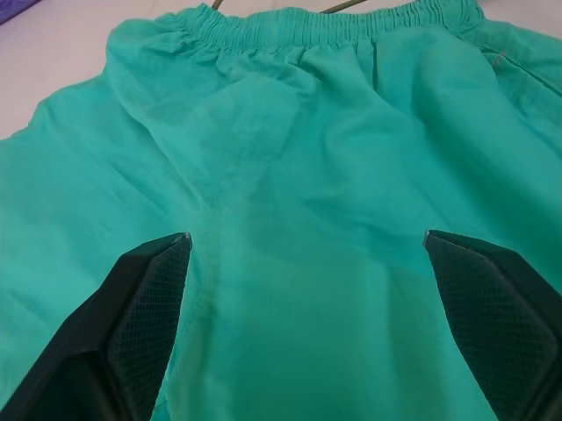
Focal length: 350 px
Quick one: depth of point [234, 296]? 134 millimetres
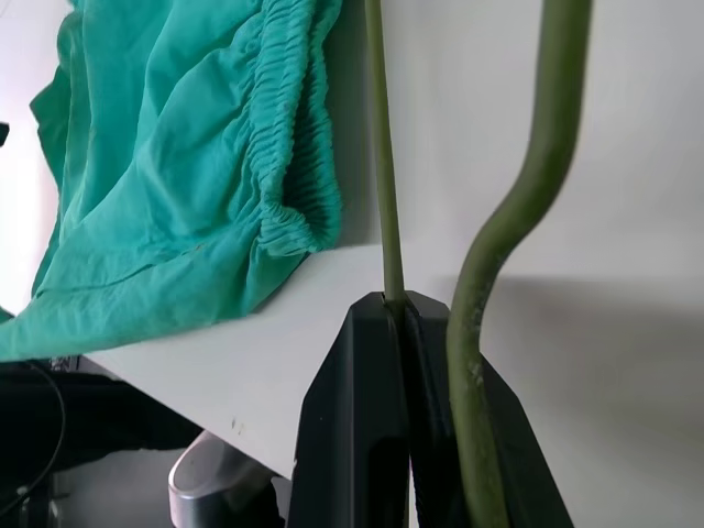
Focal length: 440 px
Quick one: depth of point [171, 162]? 160 millimetres
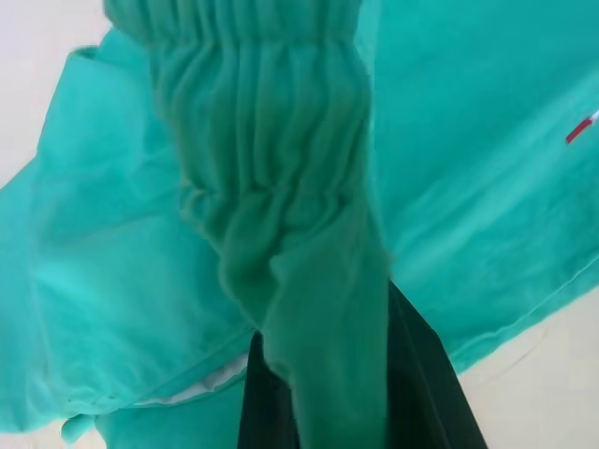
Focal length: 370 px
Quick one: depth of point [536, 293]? 170 millimetres
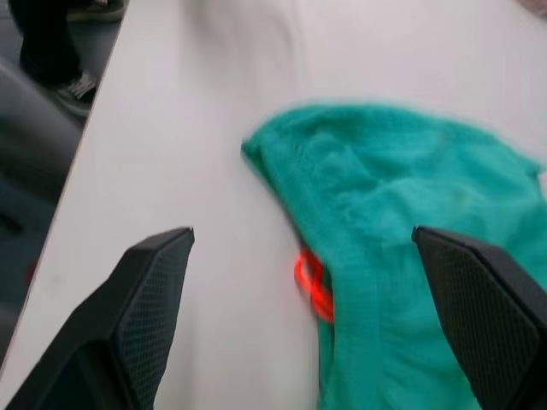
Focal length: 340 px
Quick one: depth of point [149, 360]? 68 millimetres
